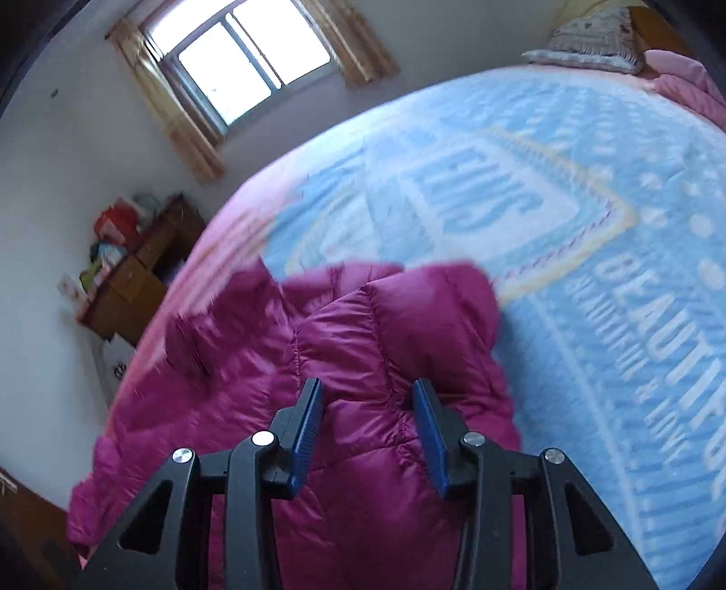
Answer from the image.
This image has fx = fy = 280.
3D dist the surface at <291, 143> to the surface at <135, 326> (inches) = 58
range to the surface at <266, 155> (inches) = 63
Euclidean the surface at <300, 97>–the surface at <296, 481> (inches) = 78
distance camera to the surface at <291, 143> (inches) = 62
